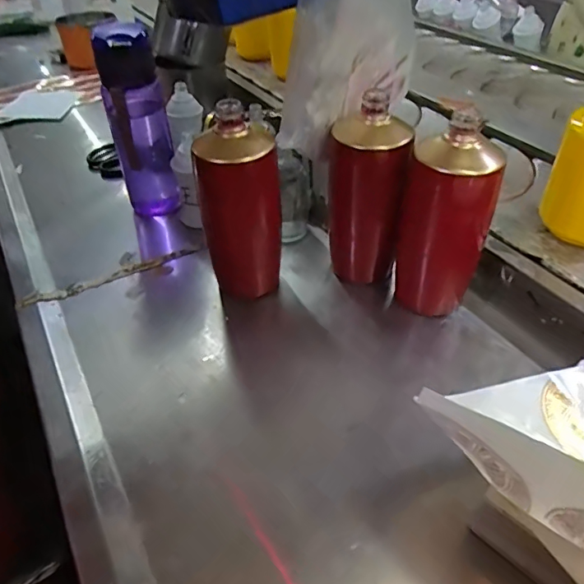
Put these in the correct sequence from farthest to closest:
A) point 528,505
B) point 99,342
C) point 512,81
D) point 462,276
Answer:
point 512,81 > point 99,342 > point 462,276 > point 528,505

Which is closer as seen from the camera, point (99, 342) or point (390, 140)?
point (390, 140)

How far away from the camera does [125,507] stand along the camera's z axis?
35.6 centimetres

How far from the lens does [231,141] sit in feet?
1.429

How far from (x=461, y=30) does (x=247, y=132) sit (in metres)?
0.843

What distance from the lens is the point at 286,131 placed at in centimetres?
45.2

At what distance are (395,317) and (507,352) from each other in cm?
11.5

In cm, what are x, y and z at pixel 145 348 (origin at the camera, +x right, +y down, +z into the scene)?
(-17.7, 6.8, 58.7)

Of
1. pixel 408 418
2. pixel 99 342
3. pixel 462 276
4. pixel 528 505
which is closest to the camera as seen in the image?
pixel 528 505

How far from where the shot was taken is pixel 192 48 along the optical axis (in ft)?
2.559

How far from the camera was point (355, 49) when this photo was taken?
0.452 metres

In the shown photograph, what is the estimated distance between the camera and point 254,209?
47.7cm

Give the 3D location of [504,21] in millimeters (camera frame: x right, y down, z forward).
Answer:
(444, -564, 1017)

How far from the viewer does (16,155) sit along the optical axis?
80.9 cm

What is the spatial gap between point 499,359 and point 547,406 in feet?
0.385

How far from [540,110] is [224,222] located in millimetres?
576

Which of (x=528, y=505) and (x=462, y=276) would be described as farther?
(x=462, y=276)

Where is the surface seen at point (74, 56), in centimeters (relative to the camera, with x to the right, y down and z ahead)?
(-42.2, -45.7, 94.5)

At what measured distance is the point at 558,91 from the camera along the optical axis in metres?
0.814

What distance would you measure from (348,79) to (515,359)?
30.8 cm

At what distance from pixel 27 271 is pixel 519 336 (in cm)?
59.5

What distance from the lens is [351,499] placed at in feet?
1.216

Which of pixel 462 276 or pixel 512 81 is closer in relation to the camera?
pixel 462 276
